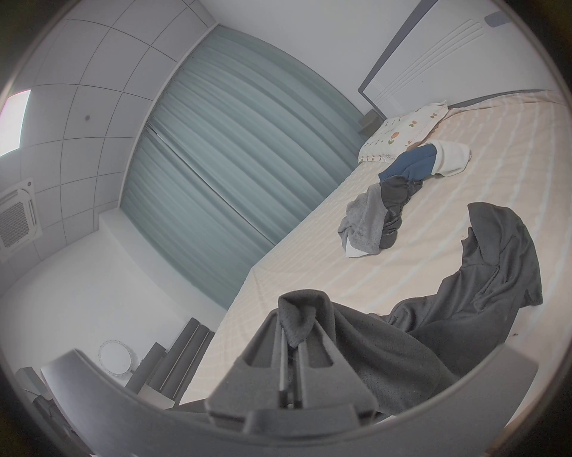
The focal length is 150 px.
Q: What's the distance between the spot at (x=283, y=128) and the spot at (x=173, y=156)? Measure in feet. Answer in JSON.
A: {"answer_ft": 4.6}
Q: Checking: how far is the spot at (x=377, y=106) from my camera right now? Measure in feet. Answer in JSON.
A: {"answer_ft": 3.0}
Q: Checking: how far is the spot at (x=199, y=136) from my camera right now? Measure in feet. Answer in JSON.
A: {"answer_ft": 4.8}
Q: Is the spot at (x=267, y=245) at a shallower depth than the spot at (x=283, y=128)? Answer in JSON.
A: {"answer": false}
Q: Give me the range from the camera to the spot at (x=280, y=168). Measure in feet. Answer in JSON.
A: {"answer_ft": 5.0}
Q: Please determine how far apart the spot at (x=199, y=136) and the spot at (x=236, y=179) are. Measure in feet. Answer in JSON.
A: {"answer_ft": 2.3}
